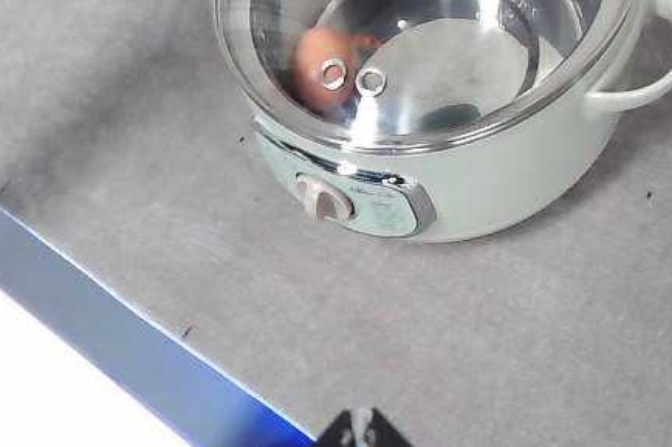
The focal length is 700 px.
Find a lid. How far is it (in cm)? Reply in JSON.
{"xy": [435, 19], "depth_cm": 50.0}
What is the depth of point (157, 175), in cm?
55.4
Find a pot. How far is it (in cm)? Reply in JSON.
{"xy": [473, 170], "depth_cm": 37.2}
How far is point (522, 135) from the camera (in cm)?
35.7
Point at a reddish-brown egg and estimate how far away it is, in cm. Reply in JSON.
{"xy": [322, 56], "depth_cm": 47.0}
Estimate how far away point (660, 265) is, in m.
0.441
